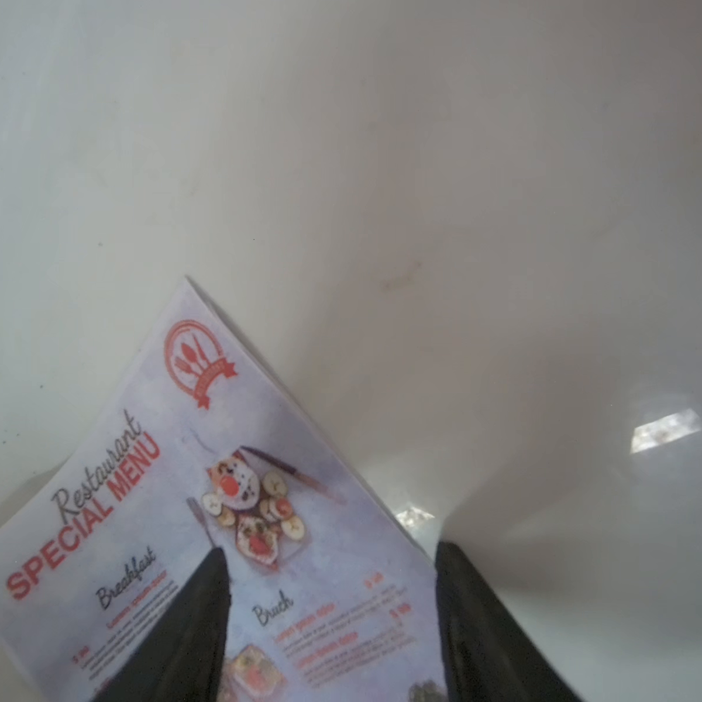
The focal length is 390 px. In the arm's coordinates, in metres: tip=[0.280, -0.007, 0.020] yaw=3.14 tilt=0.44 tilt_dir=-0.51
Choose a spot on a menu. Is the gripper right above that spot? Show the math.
Menu: pixel (200, 464)
Spot straight below the gripper: (350, 546)
Error right in the picture ≈ -0.045 m
Error up in the picture ≈ 0.013 m
Picture right, in the arm's axes = (cos(yaw), sin(yaw)) = (cos(3.14), sin(3.14)) = (-1.000, 0.002)
Picture up, in the arm's axes = (-sin(yaw), cos(yaw)) = (-0.002, -1.000)
Move = error right × picture right + error up × picture up = -0.045 × (-1.000, 0.002) + 0.013 × (-0.002, -1.000) = (0.045, -0.013) m
New position = tip + move = (0.280, -0.007) + (0.045, -0.013) = (0.325, -0.020) m
Distance to move = √(0.045² + (-0.013)²) = 0.047 m
Lined up (within 0.02 m)? 0.047 ≥ 0.02, so no
